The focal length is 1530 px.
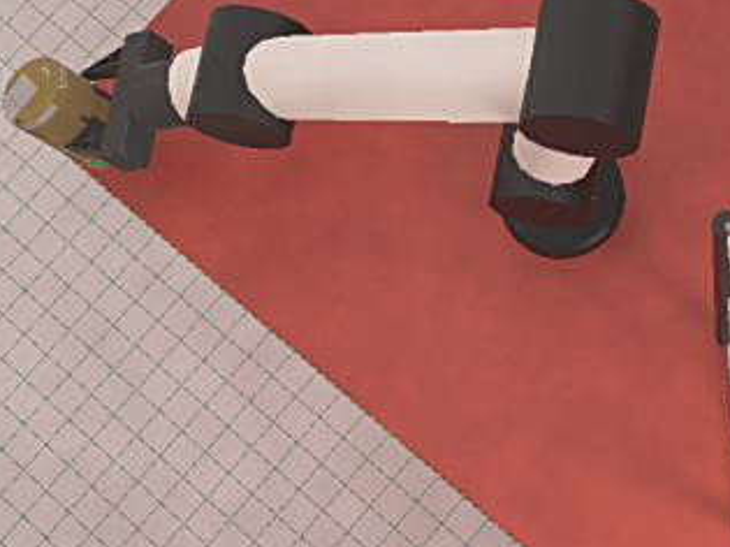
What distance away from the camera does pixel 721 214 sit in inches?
45.69

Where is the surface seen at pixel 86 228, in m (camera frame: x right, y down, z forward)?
(-0.442, -0.073, 2.572)

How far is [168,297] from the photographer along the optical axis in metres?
2.510

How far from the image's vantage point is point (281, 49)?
1.472 meters

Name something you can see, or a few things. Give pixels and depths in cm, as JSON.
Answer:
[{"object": "jar", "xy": [56, 105], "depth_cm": 163.3}]

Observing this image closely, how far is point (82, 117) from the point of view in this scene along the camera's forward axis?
5.438 feet

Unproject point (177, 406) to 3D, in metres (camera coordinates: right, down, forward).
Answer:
(-0.288, 0.208, 2.461)

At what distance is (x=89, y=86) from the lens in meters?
1.672

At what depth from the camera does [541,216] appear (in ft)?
4.943

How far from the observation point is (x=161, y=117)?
62.55 inches

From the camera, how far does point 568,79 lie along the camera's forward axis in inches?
47.57
